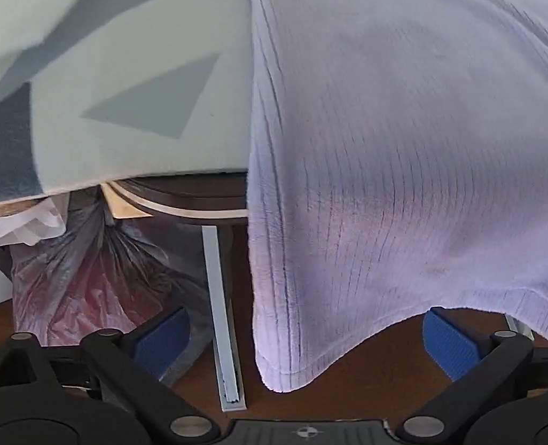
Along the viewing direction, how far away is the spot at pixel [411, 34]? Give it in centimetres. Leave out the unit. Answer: 17.0
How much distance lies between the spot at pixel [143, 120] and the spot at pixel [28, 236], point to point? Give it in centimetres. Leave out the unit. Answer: 56.5
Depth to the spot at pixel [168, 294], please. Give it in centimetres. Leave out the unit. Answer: 66.3
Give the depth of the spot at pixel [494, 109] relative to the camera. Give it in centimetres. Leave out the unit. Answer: 14.6
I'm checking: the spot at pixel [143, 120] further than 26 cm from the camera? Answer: No
